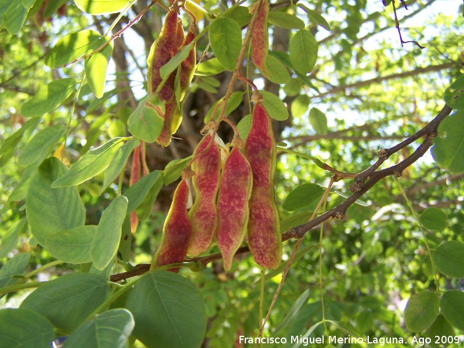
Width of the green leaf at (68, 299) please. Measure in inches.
0.9 inches

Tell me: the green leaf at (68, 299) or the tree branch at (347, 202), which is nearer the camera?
the green leaf

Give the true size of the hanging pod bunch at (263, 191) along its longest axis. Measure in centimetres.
8.1 centimetres

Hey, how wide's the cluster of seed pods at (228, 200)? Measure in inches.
2.0 inches

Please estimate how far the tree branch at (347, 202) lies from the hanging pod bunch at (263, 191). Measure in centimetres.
5.7 centimetres

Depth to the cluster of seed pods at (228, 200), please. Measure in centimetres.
32.4 centimetres

